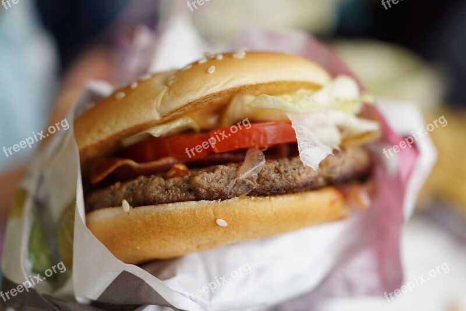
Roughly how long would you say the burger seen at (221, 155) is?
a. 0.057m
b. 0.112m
b

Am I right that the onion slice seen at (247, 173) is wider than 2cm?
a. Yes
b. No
b

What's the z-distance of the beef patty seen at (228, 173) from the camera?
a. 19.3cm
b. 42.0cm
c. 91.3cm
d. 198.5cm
a

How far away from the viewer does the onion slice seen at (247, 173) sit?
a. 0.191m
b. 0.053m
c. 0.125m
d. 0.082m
a

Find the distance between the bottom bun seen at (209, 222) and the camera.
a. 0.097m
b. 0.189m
b

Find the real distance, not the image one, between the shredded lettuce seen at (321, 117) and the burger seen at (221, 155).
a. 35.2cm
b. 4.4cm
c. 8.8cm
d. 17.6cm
b

